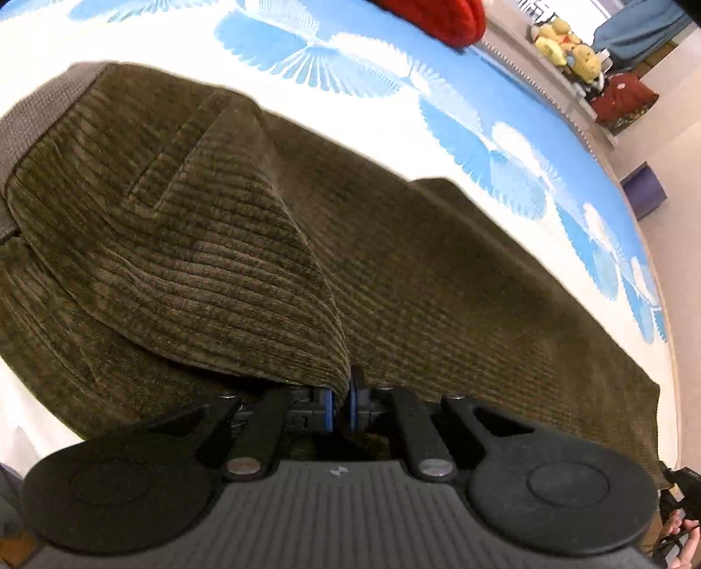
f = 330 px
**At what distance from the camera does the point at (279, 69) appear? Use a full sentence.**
Relative to the camera, the point at (279, 69) sits at a depth of 294mm.

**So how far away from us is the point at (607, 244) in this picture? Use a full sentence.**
In camera coordinates, the point at (607, 244) has a depth of 576mm.

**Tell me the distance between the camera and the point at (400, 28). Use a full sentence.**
The z-distance from the camera to the point at (400, 28) is 549mm.

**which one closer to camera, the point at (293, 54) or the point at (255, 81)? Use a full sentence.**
The point at (293, 54) and the point at (255, 81) differ in depth, and the closer of them is the point at (255, 81).

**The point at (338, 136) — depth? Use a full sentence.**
The range from the camera to the point at (338, 136) is 283mm.

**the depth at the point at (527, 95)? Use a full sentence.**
Judging by eye, the point at (527, 95) is 806mm from the camera.

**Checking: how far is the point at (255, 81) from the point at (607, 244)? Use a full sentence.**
The Euclidean distance from the point at (255, 81) to the point at (607, 244) measures 781mm.

